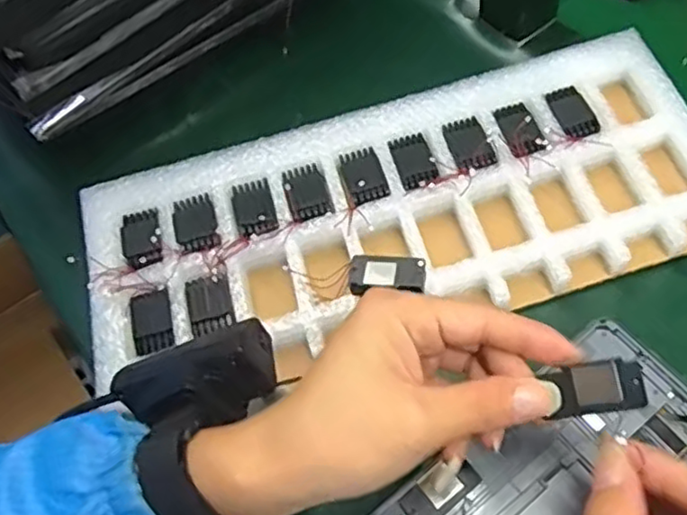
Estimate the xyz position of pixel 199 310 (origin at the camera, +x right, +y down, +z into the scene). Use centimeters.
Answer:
(-8.1, 3.0, 37.9)

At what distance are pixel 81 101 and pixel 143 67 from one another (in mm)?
50

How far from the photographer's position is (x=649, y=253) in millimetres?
365

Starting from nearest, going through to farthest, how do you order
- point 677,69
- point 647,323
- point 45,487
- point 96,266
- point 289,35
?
point 45,487 → point 647,323 → point 96,266 → point 677,69 → point 289,35

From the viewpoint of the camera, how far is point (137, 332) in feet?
1.233

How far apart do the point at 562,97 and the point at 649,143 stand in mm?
61

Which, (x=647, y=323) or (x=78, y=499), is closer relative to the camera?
(x=78, y=499)

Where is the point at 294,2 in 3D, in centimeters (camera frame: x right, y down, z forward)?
(-3.6, -19.1, 49.7)

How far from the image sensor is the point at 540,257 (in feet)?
1.186

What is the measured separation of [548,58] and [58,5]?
298 millimetres

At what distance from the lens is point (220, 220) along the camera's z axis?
1.322 feet

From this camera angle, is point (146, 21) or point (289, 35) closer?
point (146, 21)

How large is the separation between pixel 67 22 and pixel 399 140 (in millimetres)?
207

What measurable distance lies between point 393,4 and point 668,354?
1.190 ft

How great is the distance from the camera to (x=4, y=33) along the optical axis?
14.80 inches

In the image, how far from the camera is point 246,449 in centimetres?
25.3

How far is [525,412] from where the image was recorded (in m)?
0.248

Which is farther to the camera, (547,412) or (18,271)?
(18,271)

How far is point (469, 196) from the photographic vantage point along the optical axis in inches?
15.24

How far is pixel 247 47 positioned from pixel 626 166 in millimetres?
286

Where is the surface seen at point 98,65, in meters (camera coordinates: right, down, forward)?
(-0.153, -0.120, 0.423)

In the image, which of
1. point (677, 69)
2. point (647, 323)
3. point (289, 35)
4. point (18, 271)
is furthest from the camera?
point (18, 271)

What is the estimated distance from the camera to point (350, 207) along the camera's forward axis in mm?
396
